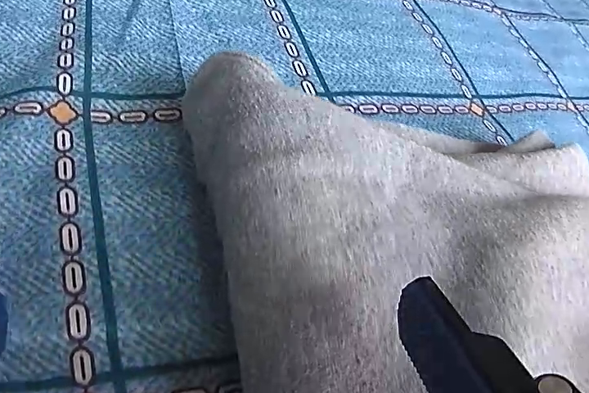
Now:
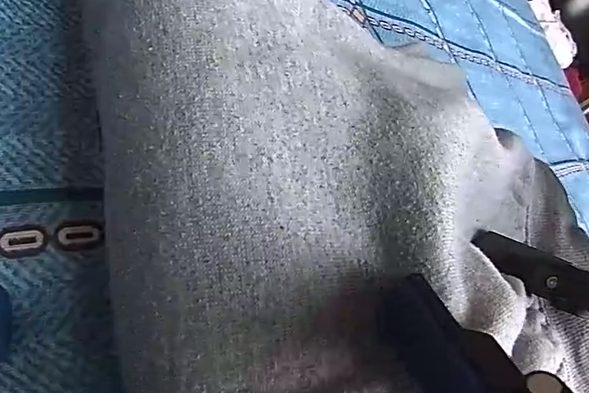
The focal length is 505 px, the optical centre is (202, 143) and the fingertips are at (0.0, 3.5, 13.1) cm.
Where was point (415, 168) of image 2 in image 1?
[500, 305]
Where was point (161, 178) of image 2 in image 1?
[269, 356]
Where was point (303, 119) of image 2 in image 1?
[390, 287]
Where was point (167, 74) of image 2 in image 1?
[270, 273]
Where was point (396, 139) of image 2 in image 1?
[481, 282]
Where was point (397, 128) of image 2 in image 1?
[483, 272]
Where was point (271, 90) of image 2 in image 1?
[359, 268]
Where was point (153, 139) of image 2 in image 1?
[263, 327]
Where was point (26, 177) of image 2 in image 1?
[187, 350]
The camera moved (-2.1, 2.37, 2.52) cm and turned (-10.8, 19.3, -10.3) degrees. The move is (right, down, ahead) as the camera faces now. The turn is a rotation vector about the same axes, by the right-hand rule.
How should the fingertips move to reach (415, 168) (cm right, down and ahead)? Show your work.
Same point in image 1: (500, 305)
Lens distortion: too large to triangulate
Depth by eye ≈ 13.3 cm
Right of the camera ≈ 6.0 cm
Down from the camera ≈ 0.7 cm
From the fingertips = (right, down, depth) - fingertips = (6.0, 0.7, 13.3) - (0.0, 3.5, 13.1) = (6.0, -2.8, 0.2) cm
Between the fingers? no
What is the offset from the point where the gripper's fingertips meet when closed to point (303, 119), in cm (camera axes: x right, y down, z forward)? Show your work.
Same point in image 1: (390, 287)
Lens distortion: too large to triangulate
Depth by eye ≈ 12.8 cm
Right of the camera = (x - centre x) × depth / focal length = (303 - 202) × 12.8 / 505 = 2.6 cm
Down from the camera = (y - centre y) × depth / focal length = (119 - 143) × 12.8 / 505 = -0.6 cm
From the fingertips = (right, down, depth) - fingertips = (2.6, -0.6, 12.8) - (0.0, 3.5, 13.1) = (2.6, -4.1, -0.3) cm
Between the fingers? no
